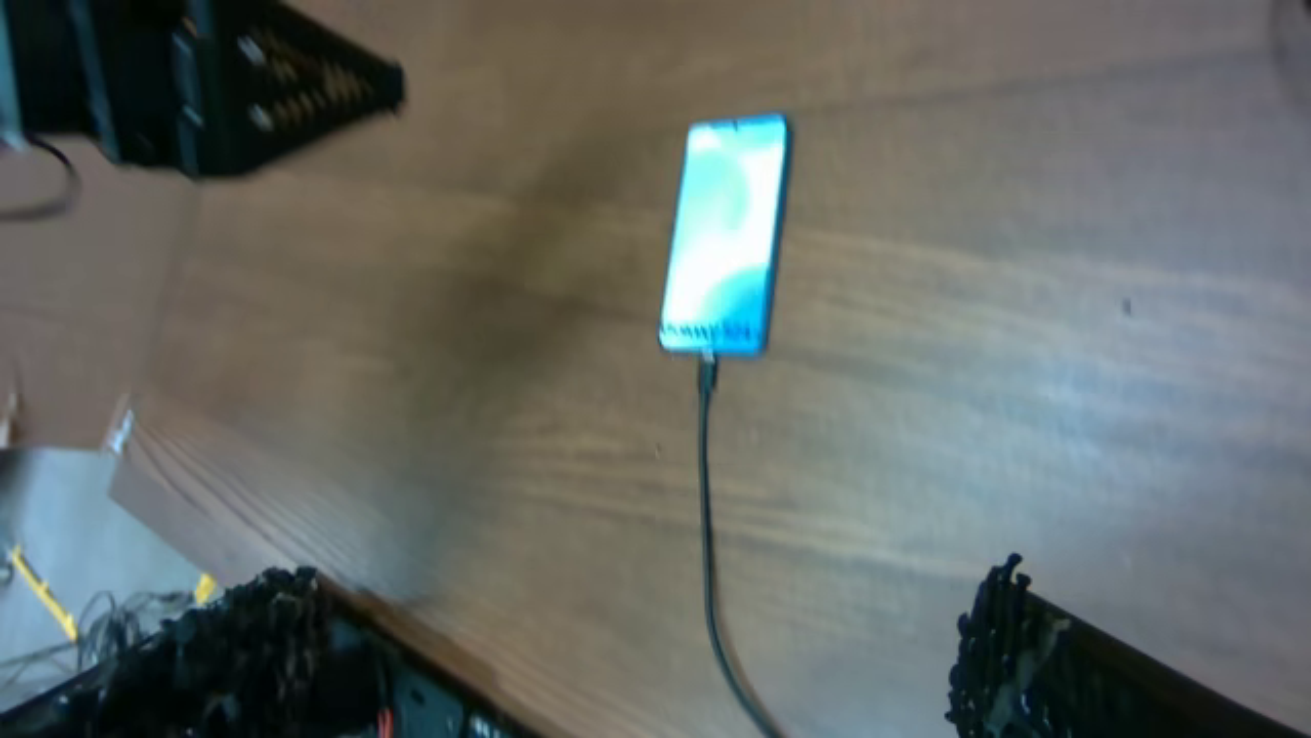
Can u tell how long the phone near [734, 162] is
16.0 cm

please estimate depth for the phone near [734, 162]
44.3 cm

